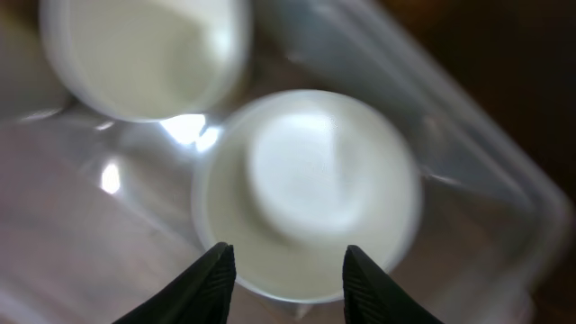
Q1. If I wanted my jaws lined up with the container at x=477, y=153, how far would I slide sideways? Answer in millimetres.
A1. right: 145

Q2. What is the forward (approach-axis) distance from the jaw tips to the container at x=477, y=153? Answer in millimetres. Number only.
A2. 132

